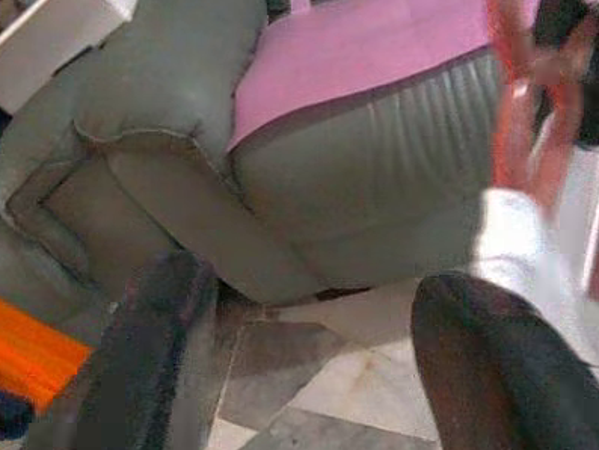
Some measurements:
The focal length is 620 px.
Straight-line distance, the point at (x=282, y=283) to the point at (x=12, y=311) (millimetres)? I get 436 millimetres.
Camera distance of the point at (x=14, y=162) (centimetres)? 91.1 centimetres.
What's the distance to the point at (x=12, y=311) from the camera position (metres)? 0.874 metres.
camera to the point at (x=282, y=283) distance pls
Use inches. 41.7 inches.
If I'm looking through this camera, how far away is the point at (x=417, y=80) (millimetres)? 781 millimetres, roughly.
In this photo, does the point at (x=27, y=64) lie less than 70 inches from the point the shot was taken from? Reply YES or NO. YES
